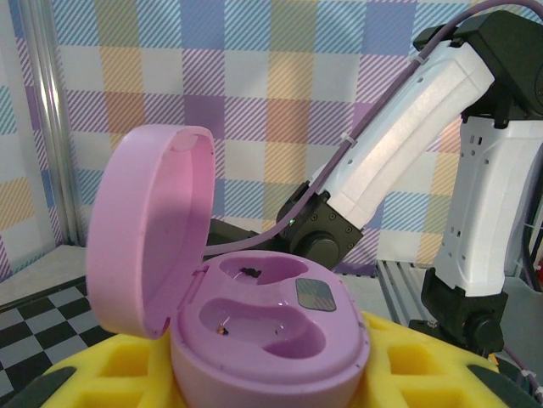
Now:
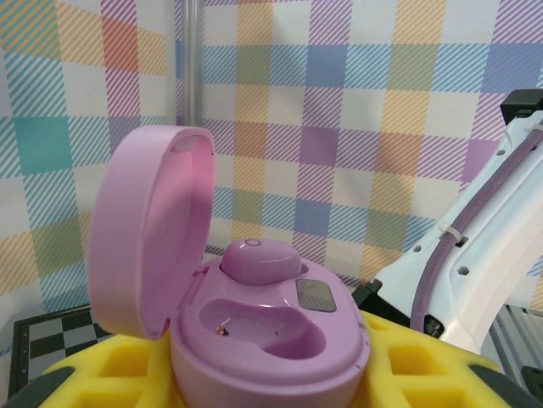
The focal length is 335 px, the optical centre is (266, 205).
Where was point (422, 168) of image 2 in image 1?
[312, 135]
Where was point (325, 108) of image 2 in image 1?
[207, 73]
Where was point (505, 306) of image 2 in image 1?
[396, 263]
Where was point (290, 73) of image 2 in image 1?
[163, 33]
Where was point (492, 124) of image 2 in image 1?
[375, 85]
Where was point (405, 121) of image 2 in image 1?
[292, 86]
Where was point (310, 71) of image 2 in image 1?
[185, 31]
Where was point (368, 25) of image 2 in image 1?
out of view
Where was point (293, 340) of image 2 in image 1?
on the gripper
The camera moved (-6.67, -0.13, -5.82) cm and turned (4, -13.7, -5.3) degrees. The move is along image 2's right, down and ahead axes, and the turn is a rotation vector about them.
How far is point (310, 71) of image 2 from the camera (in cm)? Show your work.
In image 1: (185, 31)
Lens distortion: small
Without the rotation = (185, 31) rotated by (-4, 13.7, 5.3) degrees = (282, 60)
Parallax in x = 282 - 310 = -28 px
Pixels from centre = 282 - 266 = 16 px
Depth = (focal length * move right - pixels from centre * move ahead) / parallax = (335 * (-6.67) - 16 * (-5.82)) / (-28) = (-2234.45 - (-93.12)) / (-28) = -2141.33 / (-28) = 76.5 cm
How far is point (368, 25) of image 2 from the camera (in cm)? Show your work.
In image 1: out of view, so can't triangulate
Depth ~ 68.5 cm
